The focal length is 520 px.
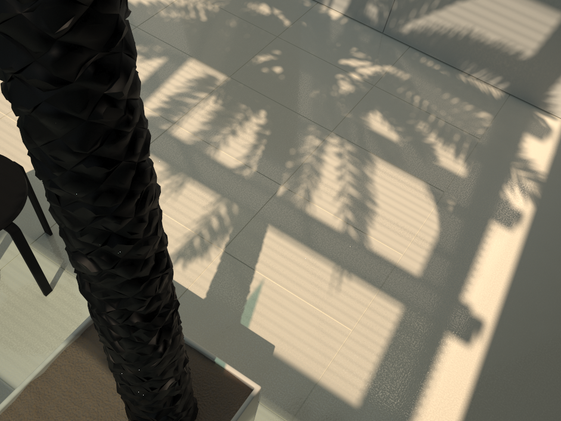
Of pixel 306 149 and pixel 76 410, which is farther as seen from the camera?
pixel 306 149

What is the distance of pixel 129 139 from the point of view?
104 centimetres

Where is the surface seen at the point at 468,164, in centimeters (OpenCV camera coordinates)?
(168, -40, 481)

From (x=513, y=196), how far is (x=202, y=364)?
3.25m

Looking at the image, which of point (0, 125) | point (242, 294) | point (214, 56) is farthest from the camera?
point (214, 56)

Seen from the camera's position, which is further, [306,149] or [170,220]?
[306,149]

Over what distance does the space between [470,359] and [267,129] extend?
2.59 m

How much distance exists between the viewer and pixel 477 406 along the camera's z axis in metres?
3.34

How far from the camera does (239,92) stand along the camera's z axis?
5.07 meters

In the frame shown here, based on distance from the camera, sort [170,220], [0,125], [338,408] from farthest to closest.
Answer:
[0,125]
[170,220]
[338,408]

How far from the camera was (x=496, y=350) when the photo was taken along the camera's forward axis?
363cm

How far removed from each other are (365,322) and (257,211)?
4.07 feet

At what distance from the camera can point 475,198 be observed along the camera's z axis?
4.56m

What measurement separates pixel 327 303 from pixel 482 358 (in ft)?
3.79

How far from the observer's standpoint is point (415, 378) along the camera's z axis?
3424mm

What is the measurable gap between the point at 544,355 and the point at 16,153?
434 centimetres

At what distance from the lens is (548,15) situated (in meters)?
5.06

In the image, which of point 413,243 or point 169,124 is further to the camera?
point 169,124

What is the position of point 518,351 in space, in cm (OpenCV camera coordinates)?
(172, 101, 364)

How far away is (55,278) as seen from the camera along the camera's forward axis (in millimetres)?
3617

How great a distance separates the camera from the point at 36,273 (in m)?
3.31

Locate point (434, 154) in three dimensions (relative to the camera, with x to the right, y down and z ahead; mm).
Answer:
(1382, -483, 4838)

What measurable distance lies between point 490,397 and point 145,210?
3074 millimetres
